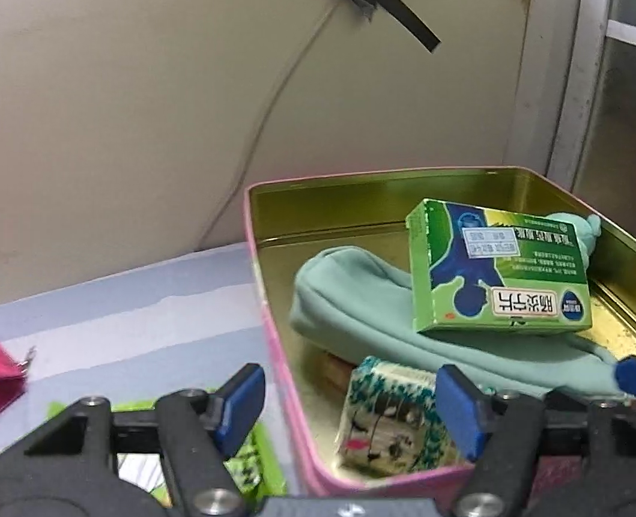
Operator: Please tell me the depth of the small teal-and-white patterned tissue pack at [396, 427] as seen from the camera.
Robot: 21.2 centimetres
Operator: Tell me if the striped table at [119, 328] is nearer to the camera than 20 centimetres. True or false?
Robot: false
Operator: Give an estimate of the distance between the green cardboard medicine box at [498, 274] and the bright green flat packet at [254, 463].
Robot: 17.9 centimetres
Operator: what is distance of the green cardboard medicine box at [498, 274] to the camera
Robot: 26.1 centimetres
